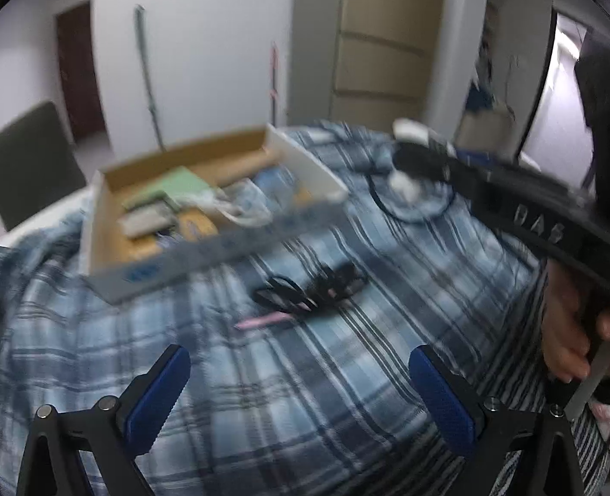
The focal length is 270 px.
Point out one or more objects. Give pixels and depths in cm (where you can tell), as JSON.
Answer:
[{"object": "pom-pom", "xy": [406, 182], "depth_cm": 16.7}, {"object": "pink clip", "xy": [264, 322], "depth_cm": 20.2}, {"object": "cloth", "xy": [300, 410], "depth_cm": 15.2}, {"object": "box", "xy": [197, 212]}]

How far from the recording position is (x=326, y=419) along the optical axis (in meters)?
0.148

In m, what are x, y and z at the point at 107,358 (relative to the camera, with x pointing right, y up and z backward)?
(-0.163, -0.087, -0.158)

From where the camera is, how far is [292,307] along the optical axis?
0.209 meters

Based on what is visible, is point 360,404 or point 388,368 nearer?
point 360,404

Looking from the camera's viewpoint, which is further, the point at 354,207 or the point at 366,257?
the point at 354,207

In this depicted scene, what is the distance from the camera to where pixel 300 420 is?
0.146 meters

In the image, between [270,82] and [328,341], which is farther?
[270,82]

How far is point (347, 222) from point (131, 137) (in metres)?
1.271

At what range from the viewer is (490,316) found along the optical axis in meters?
0.214

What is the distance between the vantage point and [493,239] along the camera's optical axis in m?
0.304

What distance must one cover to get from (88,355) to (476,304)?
37.0cm

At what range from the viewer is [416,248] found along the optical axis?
28.3cm

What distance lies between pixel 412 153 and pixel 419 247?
14.9cm

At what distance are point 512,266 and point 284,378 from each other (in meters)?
0.322

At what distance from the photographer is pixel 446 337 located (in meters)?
0.197

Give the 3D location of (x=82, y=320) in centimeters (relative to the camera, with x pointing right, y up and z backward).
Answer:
(-21.4, -6.4, -17.9)

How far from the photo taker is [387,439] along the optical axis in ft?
0.443
